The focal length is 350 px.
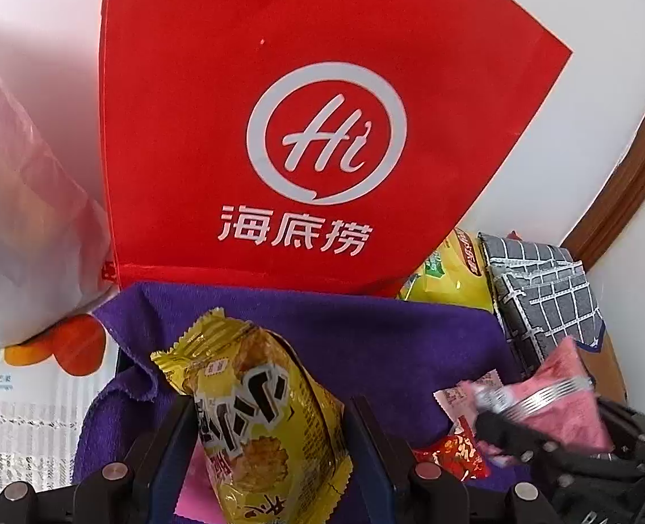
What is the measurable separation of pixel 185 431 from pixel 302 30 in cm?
15.7

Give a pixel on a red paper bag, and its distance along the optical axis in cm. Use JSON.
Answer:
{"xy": [305, 119], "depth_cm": 16.0}

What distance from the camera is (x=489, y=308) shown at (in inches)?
13.71

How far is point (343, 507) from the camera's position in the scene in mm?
182

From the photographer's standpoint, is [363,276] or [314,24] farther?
[363,276]

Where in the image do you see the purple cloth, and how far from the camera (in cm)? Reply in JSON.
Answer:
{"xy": [362, 334], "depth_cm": 27.9}

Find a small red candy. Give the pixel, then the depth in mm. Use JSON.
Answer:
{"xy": [453, 451], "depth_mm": 215}

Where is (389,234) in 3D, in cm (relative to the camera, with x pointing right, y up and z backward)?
(4.5, 1.9, -23.0)

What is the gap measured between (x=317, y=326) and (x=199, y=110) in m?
0.177

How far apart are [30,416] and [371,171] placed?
10.12 inches

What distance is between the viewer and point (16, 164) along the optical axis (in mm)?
127

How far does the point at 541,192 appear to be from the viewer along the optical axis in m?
0.436

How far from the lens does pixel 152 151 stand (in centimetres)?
15.0

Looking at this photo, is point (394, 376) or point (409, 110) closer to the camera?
point (409, 110)

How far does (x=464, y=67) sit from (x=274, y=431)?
0.182 m

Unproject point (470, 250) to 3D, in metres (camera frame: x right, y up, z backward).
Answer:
(0.169, 0.018, -0.373)

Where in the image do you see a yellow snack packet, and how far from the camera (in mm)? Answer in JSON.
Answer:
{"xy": [259, 420], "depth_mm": 87}

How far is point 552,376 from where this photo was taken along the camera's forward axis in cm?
16.4

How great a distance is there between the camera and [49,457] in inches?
5.30

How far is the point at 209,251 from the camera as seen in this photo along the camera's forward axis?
0.209 metres

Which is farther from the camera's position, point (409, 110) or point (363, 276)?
point (363, 276)
